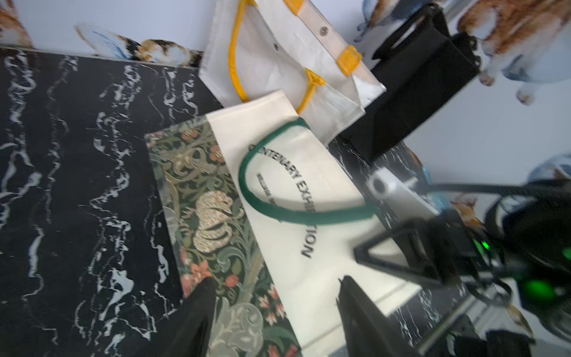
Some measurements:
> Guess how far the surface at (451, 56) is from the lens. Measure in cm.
39.2 centimeters
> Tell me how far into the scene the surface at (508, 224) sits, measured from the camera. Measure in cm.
20.7 centimeters
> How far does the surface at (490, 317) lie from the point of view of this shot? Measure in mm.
538 millimeters
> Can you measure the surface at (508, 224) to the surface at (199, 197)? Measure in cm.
34.4 centimeters
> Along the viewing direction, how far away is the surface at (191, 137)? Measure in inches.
11.7 inches
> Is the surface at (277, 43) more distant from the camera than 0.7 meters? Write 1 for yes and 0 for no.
0
